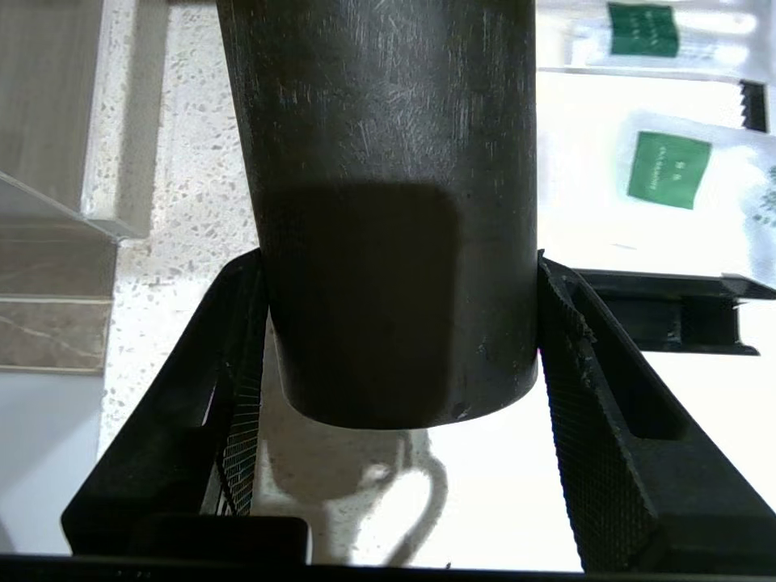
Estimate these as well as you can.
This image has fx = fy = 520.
Q1. For the log: distance between the green label at (671, 156) and the black tumbler at (384, 83)?
A1. Around 186 millimetres.

Q2. Is the green label at (671, 156) more than 14 millimetres wide, edge to edge? Reply YES or NO.
A2. YES.

Q3. The green label at (671, 156) or the black tumbler, which one's closer?
A3. The black tumbler, I think.

